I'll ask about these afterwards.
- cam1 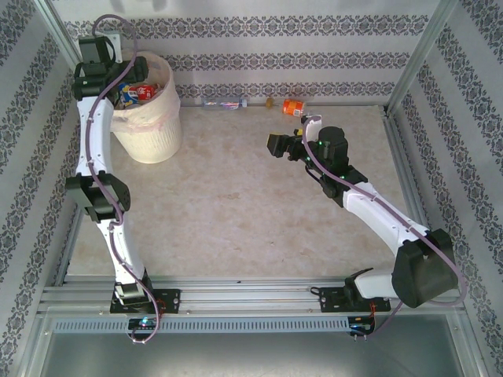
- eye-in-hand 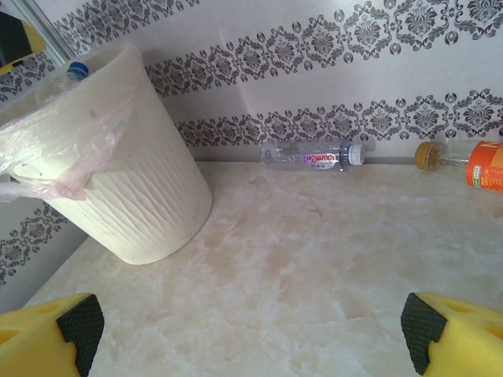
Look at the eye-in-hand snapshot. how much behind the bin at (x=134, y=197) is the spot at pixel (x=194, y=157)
The distance from the camera to the spot at pixel (x=194, y=157) exceeds that to the bin at (x=134, y=197) by 12.2 in.
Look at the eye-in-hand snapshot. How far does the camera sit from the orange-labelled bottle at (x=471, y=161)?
The camera is separated from the orange-labelled bottle at (x=471, y=161) by 14.6 in.
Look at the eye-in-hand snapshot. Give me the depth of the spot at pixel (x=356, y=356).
From the lens, the spot at pixel (x=356, y=356) is about 12.4 in away.
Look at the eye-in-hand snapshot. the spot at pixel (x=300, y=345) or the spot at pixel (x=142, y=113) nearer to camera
From the camera's viewpoint, the closer of the spot at pixel (x=300, y=345) and the spot at pixel (x=142, y=113) is the spot at pixel (x=300, y=345).
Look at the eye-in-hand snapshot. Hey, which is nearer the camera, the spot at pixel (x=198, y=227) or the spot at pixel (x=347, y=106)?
Depth-wise, of the spot at pixel (x=198, y=227) and the spot at pixel (x=347, y=106), the nearer is the spot at pixel (x=347, y=106).
